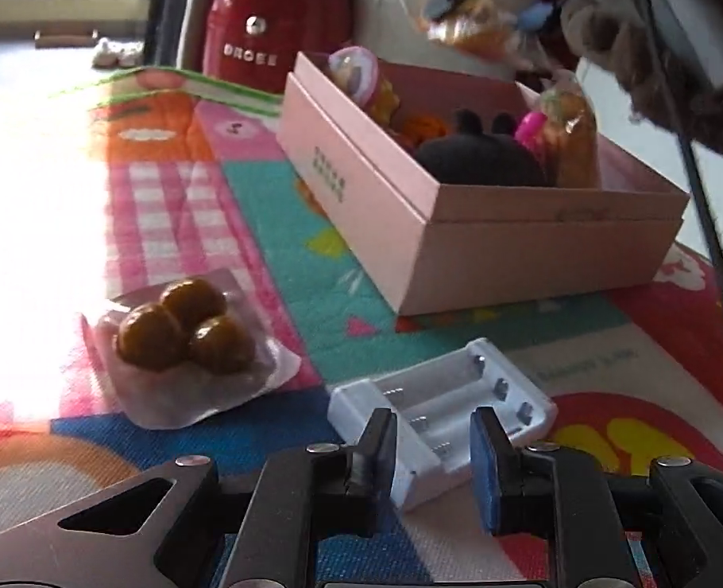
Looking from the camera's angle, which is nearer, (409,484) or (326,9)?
(409,484)

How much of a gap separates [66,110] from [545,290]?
0.35 meters

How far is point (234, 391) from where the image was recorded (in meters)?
0.21

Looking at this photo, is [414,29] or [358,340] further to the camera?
[414,29]

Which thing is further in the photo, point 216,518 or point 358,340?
point 358,340

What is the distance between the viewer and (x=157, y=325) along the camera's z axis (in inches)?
8.47

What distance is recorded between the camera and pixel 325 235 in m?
0.32

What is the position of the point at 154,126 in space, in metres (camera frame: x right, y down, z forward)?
(-0.148, -0.115, 0.390)

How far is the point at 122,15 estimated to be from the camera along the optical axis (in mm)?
2336

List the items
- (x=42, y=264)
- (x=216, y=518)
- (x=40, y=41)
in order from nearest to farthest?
(x=216, y=518), (x=42, y=264), (x=40, y=41)

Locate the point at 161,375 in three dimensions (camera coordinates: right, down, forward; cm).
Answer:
(-7.4, 3.0, 21.1)

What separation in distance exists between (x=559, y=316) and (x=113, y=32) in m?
2.59

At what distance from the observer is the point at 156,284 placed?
254 mm

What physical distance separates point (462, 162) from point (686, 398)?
6.58 inches

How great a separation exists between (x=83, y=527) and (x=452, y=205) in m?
0.20

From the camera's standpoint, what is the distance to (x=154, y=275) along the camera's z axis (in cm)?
26.1

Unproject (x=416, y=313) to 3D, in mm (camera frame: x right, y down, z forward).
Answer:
(26, 9, 280)

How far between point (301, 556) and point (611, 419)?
21.3cm

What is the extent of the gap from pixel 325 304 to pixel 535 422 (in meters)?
0.11

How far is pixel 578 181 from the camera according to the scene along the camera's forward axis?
315 mm

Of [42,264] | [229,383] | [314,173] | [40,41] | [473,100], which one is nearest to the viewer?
[229,383]

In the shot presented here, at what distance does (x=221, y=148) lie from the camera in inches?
15.10

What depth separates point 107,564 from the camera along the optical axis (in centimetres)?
6.5
